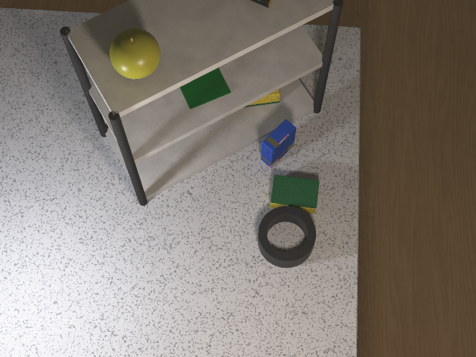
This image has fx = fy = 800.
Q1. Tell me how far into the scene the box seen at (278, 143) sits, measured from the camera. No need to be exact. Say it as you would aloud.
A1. One hundred fifty-one centimetres

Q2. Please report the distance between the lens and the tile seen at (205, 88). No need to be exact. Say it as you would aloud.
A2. One hundred forty-two centimetres

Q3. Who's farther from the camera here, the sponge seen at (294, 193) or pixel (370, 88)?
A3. Pixel (370, 88)

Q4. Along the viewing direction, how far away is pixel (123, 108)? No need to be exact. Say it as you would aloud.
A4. One hundred twenty centimetres

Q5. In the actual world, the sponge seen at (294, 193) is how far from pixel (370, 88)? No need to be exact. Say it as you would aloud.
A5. One hundred eleven centimetres

